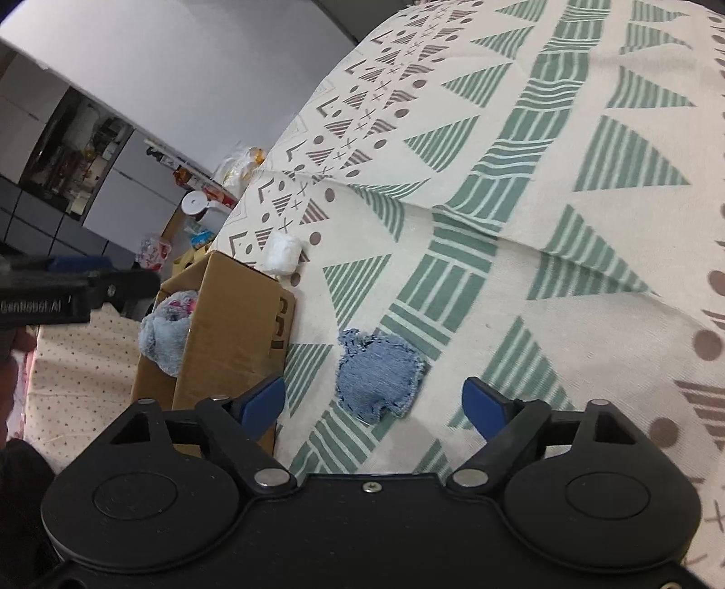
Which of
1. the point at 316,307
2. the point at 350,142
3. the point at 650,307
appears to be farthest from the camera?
the point at 350,142

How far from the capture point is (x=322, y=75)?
1338 millimetres

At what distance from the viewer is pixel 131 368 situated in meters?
0.665

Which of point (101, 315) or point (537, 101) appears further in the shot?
point (101, 315)

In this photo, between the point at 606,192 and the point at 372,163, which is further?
the point at 372,163

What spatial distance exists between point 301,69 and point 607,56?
1.464m

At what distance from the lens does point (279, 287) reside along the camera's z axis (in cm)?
30.6

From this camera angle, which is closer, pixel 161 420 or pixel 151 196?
pixel 161 420

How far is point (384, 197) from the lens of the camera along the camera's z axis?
273mm

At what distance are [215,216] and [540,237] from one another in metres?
1.499

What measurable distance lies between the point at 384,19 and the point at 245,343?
148.7 centimetres

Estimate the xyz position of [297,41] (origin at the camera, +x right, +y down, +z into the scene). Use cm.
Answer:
(-34.0, -117.1, 118.2)

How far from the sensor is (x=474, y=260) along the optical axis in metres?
0.210

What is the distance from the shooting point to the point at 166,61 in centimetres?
89.7

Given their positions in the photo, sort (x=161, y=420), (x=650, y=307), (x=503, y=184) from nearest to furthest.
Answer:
(x=161, y=420) < (x=650, y=307) < (x=503, y=184)

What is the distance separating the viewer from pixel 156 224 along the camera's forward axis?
2.202 meters

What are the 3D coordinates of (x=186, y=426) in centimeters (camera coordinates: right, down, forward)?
(-5.0, 3.5, 7.7)

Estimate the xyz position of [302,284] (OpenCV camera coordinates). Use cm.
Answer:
(-6.9, -1.4, 33.3)

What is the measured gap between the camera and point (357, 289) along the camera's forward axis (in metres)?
0.277

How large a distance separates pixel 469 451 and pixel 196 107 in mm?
1471

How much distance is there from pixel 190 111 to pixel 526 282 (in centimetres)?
142.7

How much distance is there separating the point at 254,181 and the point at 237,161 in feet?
2.718

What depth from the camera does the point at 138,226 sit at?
210.9 cm
